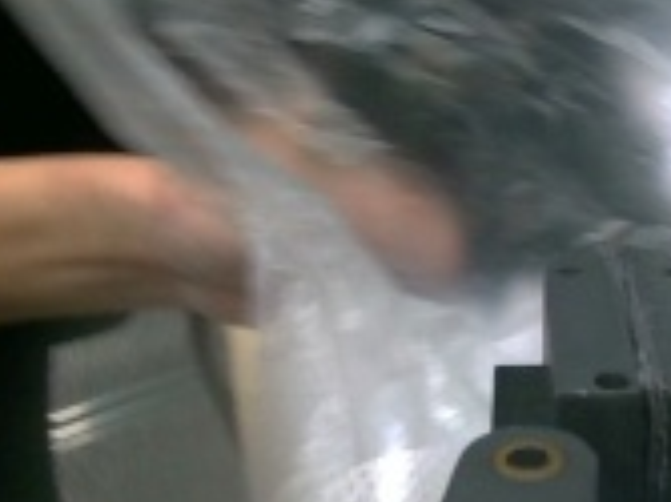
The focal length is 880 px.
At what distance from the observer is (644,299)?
0.098 metres

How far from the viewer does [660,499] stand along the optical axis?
7.5 centimetres

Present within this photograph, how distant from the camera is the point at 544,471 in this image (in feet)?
0.222

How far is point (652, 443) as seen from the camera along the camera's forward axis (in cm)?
7.6
